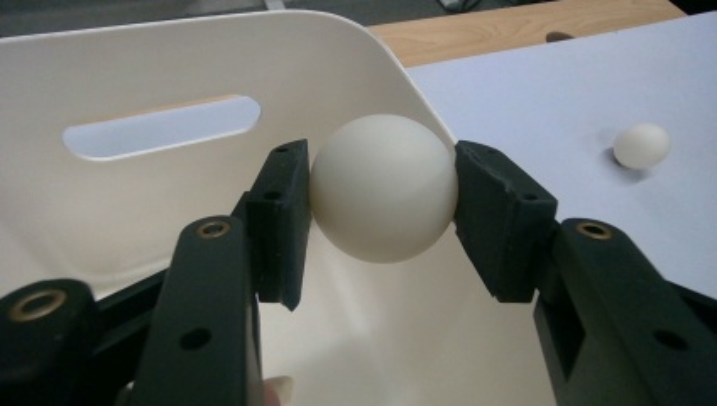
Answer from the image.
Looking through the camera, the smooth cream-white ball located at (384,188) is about 10.0cm away.
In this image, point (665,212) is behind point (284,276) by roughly 22.5cm.
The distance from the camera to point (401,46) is 42.2cm.
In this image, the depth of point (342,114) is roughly 17.9cm.
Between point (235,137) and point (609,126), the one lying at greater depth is point (609,126).
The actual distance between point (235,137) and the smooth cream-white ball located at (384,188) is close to 11.7cm.
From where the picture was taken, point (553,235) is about 8.1cm away.
